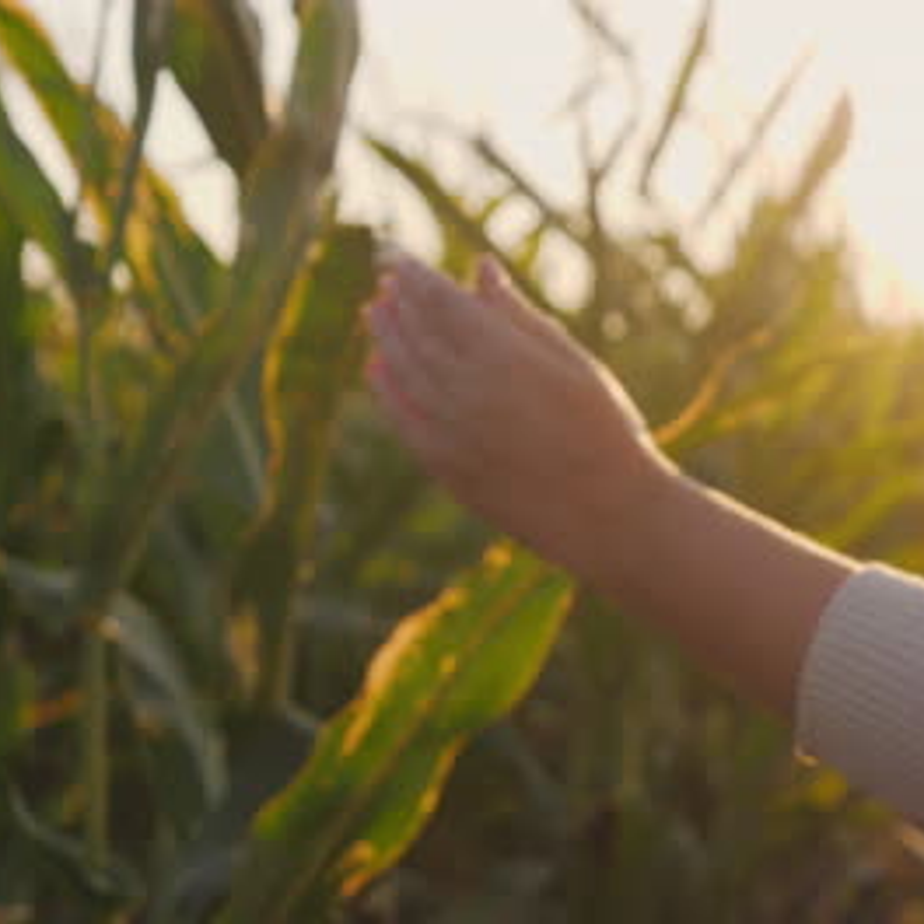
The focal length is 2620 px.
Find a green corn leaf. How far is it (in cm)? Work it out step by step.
Location: (302, 442)
Edges: (260, 698), (344, 229)
Size in the image = sqrt((344 - 260)**2 + (698 - 229)**2) = 476 px
True size ~ 21.5 cm
Distance from the camera = focal length * true size / size in the image = 2620 * 21.5 / 476 = 118.3 cm
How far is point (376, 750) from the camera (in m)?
1.21
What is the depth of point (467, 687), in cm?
124.2
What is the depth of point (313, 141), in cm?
102.0
